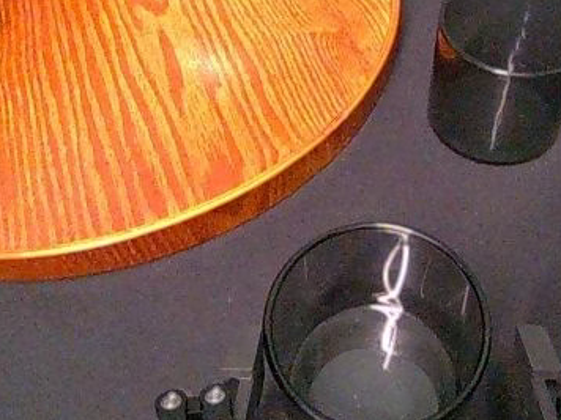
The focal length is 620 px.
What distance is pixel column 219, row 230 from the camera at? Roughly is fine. About 27cm from the camera.
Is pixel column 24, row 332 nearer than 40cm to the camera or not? Yes
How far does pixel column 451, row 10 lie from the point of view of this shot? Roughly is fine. That's 26cm.
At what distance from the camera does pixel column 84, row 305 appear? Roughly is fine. Approximately 26cm.
